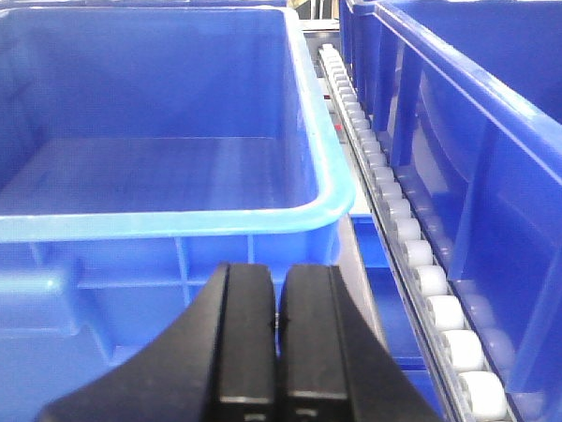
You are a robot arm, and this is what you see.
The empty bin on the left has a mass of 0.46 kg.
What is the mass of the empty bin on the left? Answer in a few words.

0.46 kg

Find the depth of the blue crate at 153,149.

54.8cm.

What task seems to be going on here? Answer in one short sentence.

A gripper seems to be positioned over blue bins, perhaps to pick or place items.

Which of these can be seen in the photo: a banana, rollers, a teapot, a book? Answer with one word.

Rollers

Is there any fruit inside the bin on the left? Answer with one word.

No

